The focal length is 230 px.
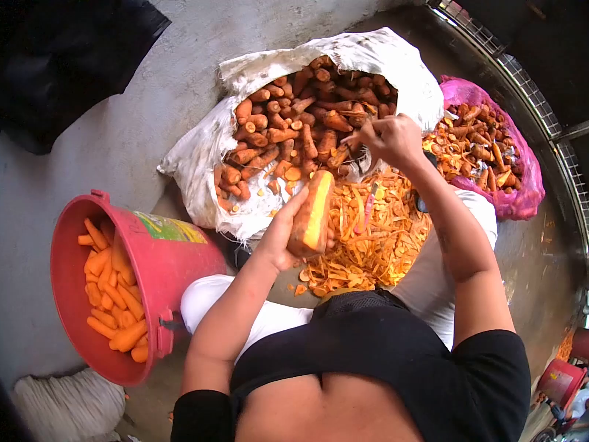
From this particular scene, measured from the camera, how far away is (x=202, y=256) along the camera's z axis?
629 mm

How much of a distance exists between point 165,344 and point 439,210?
51.6cm

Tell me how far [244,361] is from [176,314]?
0.729 ft

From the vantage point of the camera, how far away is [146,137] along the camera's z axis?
22.38 inches

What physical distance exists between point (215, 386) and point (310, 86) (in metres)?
0.905

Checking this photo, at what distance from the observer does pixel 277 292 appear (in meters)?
0.835

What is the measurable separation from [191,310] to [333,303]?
0.827ft

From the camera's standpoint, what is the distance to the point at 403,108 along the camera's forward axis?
23.39 inches

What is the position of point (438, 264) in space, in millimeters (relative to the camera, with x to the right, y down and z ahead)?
(256, 75, 338)

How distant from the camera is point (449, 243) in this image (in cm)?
28.3

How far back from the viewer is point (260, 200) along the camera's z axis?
844 millimetres

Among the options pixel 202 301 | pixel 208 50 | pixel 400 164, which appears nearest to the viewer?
pixel 400 164

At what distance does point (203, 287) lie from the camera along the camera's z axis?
1.248 ft

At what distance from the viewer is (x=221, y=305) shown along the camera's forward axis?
312mm

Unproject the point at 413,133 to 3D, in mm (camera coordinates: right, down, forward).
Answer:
(173, -134, 284)

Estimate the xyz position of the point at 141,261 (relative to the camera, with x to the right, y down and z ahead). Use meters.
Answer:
(-0.277, 0.068, 0.332)

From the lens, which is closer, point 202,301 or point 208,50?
point 202,301

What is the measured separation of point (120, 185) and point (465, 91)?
1422 mm

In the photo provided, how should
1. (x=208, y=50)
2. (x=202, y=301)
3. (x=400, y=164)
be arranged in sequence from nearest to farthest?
1. (x=400, y=164)
2. (x=202, y=301)
3. (x=208, y=50)

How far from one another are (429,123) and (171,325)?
0.929m

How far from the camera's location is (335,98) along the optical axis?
71.5cm
